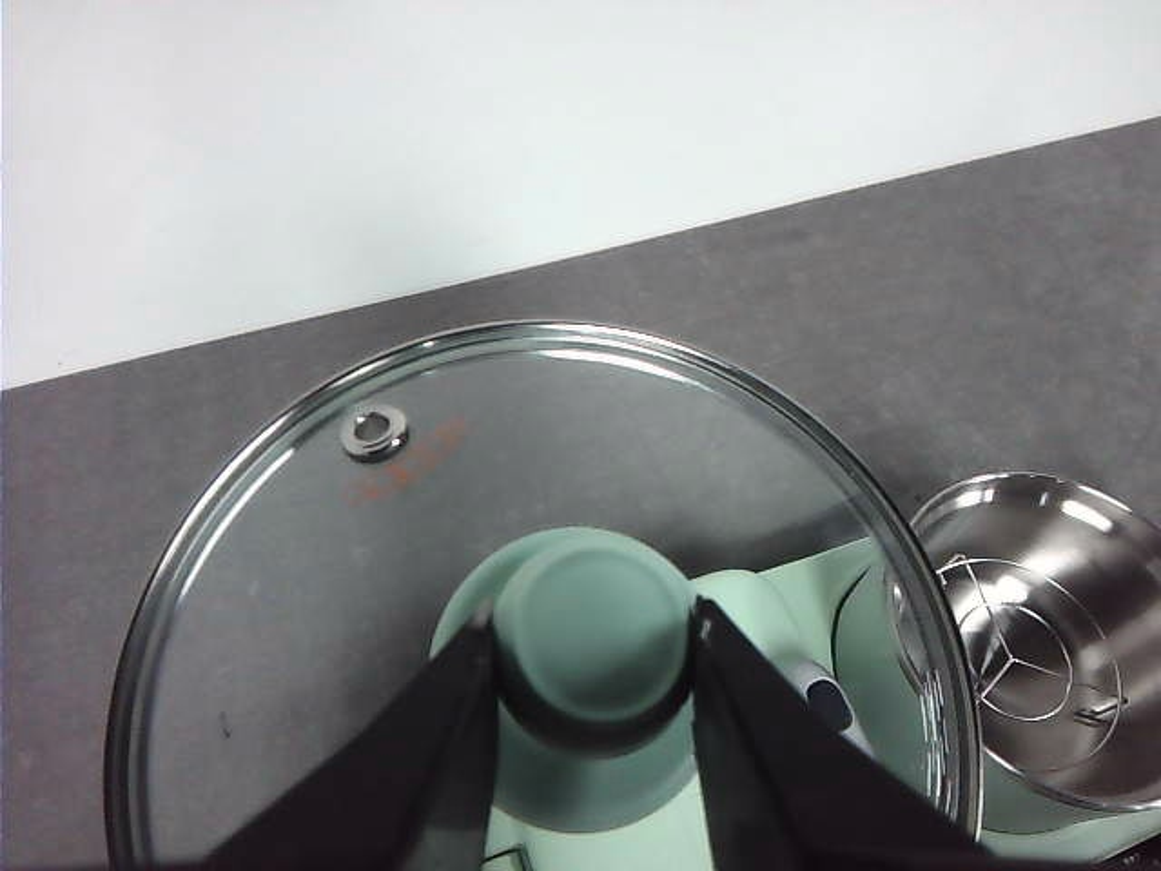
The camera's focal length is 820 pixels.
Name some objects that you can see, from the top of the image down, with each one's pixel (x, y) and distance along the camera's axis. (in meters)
- stainless steel bowl: [1053, 585], 0.446 m
- mint green stand mixer: [614, 610], 0.115 m

